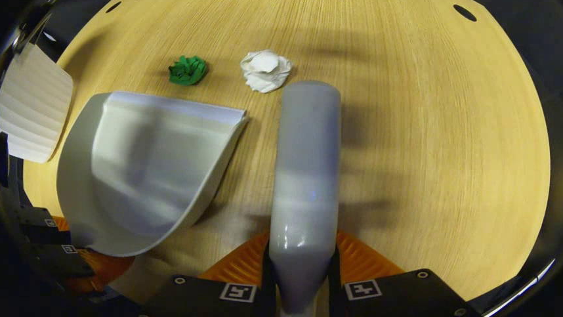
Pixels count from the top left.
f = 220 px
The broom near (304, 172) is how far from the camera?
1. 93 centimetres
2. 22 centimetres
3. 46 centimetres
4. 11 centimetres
4
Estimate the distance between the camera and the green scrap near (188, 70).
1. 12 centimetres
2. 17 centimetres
2
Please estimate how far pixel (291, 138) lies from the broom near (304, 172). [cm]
2 centimetres
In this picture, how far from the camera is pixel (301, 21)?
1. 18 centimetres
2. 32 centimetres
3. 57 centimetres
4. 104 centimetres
1
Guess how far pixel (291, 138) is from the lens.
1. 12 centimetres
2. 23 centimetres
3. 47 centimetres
1
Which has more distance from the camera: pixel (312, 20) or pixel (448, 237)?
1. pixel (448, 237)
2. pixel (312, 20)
2
